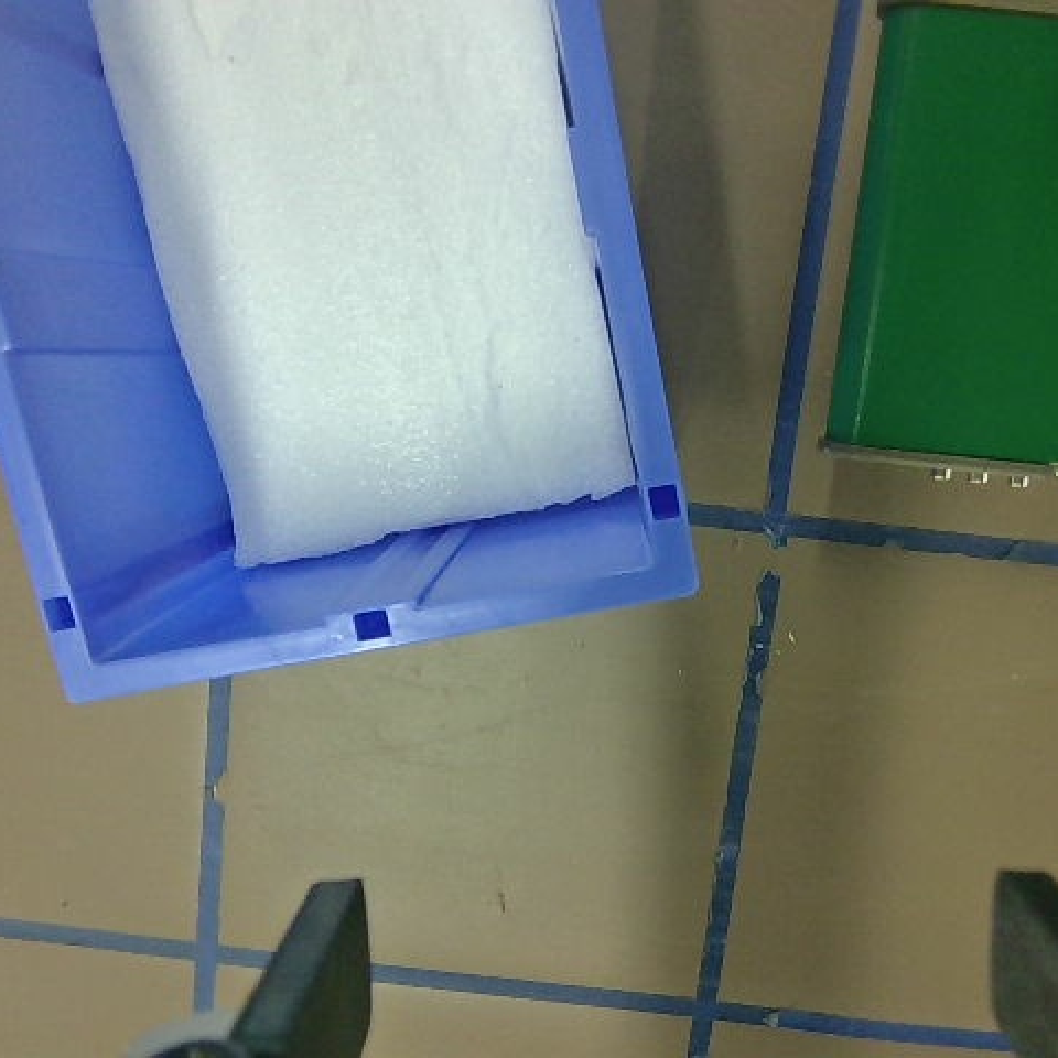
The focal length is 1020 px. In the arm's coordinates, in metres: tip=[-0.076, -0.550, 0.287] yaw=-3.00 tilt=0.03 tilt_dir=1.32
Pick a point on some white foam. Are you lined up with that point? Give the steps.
White foam: pixel (358, 181)
Going straight down, the gripper lands at: (631, 571)
Error right in the picture ≈ -0.104 m
Error up in the picture ≈ 0.161 m
Picture right, in the arm's axes = (cos(yaw), sin(yaw)) = (cos(-3.00), sin(-3.00)) = (-0.990, -0.141)
Picture up, in the arm's axes = (-sin(yaw), cos(yaw)) = (0.141, -0.990)
Move = error right × picture right + error up × picture up = -0.104 × (-0.990, -0.141) + 0.161 × (0.141, -0.990) = (0.126, -0.145) m
New position = tip + move = (-0.076, -0.550) + (0.126, -0.145) = (0.050, -0.695) m
Distance to move = √(0.126² + (-0.145)²) = 0.192 m
Lined up (within 0.02 m)? 0.192 ≥ 0.02, so no
